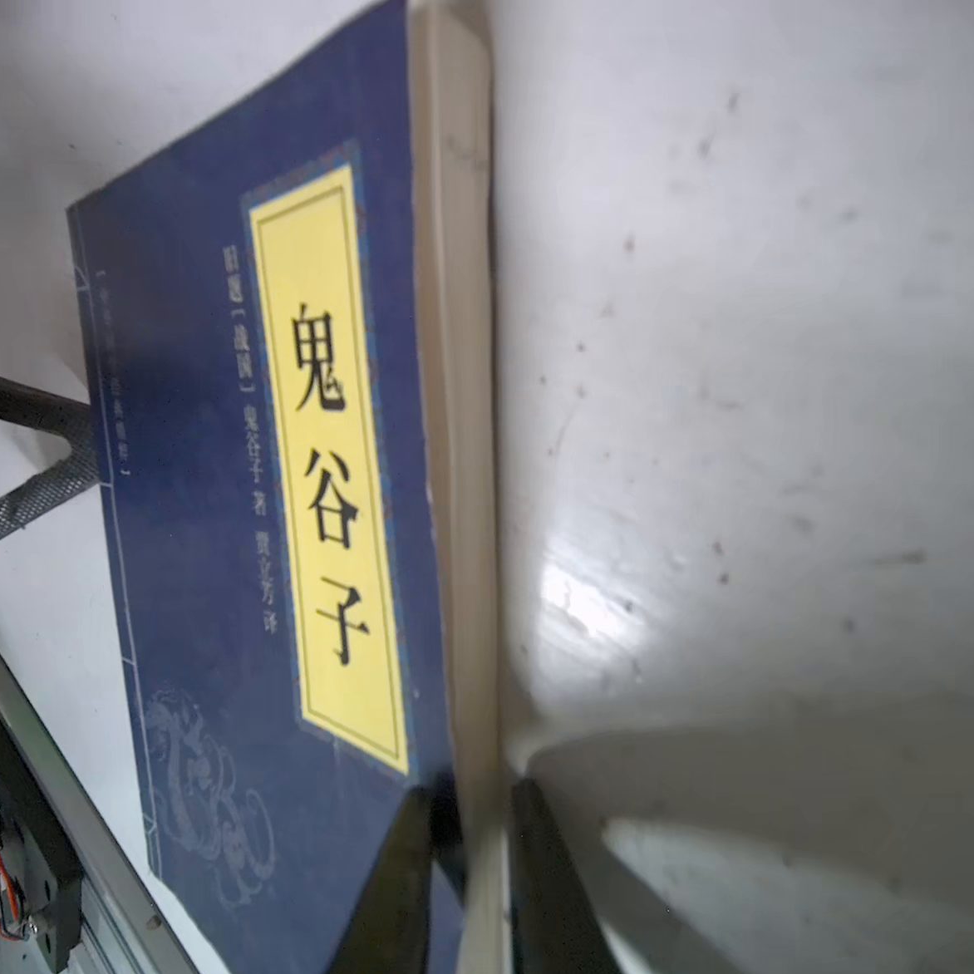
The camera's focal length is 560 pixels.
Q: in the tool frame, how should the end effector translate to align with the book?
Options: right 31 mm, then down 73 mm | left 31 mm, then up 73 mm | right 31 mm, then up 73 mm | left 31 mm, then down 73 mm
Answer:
left 31 mm, then up 73 mm
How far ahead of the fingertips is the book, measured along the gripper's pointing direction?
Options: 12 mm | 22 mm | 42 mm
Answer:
42 mm
